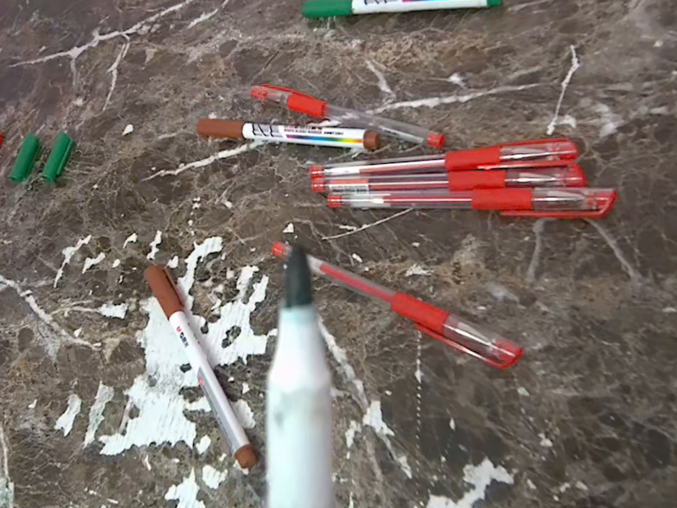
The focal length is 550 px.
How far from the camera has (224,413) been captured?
0.977 feet

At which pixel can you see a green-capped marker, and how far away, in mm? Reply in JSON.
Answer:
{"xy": [400, 2], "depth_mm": 367}

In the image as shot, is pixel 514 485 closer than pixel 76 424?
Yes

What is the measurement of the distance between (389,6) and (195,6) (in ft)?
0.631

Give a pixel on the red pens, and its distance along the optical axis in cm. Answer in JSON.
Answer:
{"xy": [458, 179], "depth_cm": 30.3}

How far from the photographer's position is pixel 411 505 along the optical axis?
25.9 cm

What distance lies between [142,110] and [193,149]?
79 mm

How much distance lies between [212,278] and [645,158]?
247 mm

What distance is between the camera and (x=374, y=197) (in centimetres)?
32.1

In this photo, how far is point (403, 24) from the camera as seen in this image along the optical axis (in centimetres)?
37.2

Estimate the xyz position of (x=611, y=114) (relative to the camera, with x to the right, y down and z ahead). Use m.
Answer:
(0.139, -0.068, 0.296)

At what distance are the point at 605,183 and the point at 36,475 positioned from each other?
1.201ft

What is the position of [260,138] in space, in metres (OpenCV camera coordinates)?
(-0.055, -0.074, 0.373)

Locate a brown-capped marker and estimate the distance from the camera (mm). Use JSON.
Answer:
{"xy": [287, 133], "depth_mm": 359}

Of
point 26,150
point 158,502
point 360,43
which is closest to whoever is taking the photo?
point 158,502

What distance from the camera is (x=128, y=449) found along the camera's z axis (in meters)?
0.323

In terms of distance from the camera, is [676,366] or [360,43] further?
[360,43]

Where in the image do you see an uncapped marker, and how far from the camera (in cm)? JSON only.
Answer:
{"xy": [300, 421], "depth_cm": 6.8}

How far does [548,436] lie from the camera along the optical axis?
9.88 inches

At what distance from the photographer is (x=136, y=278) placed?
0.372 meters

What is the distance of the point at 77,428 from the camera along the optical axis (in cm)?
34.2
